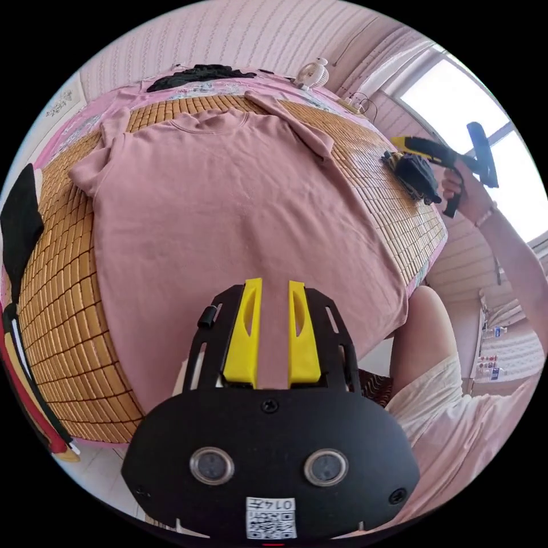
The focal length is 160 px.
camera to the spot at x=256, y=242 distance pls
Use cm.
roughly 24.5 cm
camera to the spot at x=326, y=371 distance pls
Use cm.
roughly 6.2 cm
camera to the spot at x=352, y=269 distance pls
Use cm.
roughly 29.8 cm
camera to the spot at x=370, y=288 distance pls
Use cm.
roughly 30.5 cm
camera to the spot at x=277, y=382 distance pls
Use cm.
roughly 20.8 cm
